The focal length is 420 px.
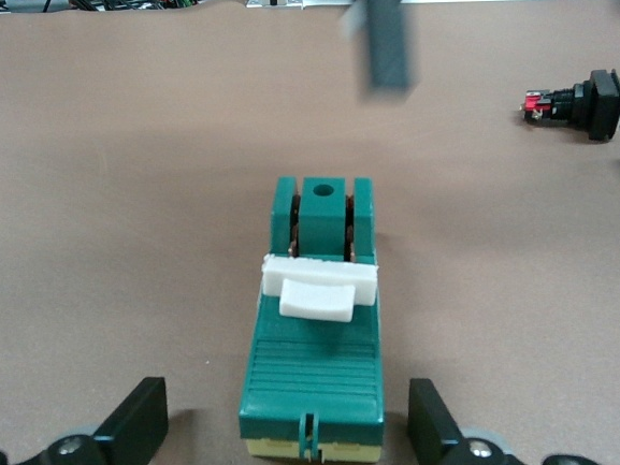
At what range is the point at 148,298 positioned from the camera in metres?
0.20

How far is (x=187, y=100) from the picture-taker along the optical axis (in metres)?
0.37

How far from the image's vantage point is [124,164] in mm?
289

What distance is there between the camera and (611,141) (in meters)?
0.30

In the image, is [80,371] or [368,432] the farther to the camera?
[80,371]

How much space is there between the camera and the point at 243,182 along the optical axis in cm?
26.9

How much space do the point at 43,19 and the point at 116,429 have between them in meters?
0.68

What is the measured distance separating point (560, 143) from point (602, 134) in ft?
0.09

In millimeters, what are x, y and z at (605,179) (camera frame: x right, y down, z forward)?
(186, -33, 260)

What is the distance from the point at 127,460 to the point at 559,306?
0.18 metres

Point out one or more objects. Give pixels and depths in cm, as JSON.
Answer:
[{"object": "load switch", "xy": [312, 354], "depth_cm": 13.3}]

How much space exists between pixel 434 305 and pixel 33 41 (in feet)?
1.91

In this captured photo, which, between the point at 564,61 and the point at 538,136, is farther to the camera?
the point at 564,61

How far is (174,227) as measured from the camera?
236 mm

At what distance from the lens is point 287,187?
0.17 meters

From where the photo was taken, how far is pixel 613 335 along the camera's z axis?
172 mm

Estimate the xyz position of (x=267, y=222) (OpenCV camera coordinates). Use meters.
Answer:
(-0.024, -0.005, 0.236)
